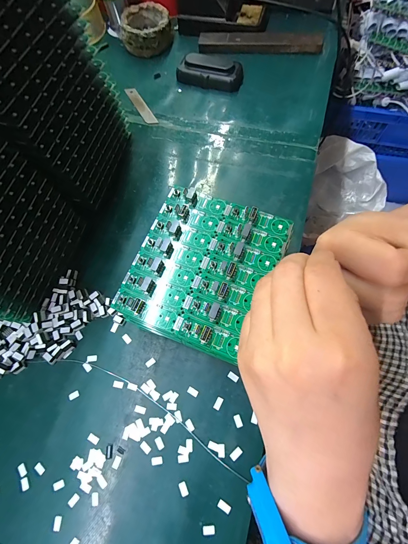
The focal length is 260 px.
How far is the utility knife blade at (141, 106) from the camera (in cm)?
44.2
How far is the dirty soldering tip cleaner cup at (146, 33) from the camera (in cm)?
47.4
